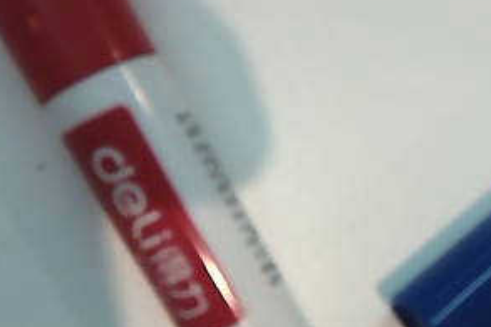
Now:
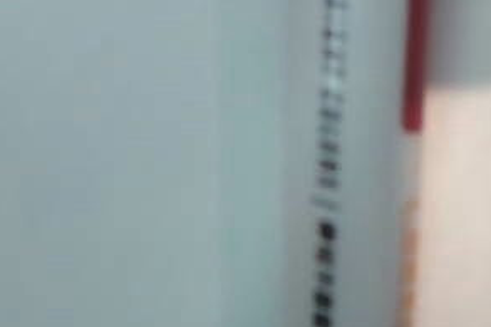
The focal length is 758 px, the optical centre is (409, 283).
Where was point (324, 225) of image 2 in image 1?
moved
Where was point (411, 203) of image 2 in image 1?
moved
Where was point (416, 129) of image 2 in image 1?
moved
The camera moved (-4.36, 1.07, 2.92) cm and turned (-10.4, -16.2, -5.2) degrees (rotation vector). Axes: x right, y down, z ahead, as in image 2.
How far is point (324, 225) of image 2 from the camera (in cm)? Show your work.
In image 1: it moved, so can't triangulate
Depth by eye ≈ 7.6 cm
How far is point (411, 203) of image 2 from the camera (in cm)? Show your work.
In image 1: it moved, so can't triangulate
Depth by eye ≈ 7.9 cm
